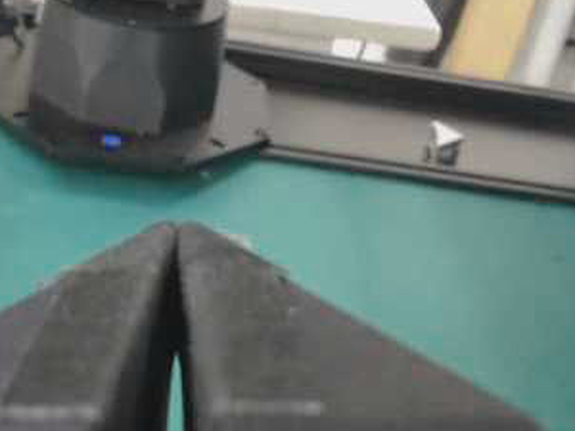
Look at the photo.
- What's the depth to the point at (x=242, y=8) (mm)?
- The point at (x=242, y=8) sits about 1197 mm away.
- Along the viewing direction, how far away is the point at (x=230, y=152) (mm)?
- Close to 788 mm.
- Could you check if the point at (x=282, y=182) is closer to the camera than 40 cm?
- No.
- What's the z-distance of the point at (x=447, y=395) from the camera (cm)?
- It's about 9.4 cm away.
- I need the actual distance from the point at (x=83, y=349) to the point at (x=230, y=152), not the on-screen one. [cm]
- It's about 68.5 cm.
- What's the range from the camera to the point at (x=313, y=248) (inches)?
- Depth: 29.3 in.
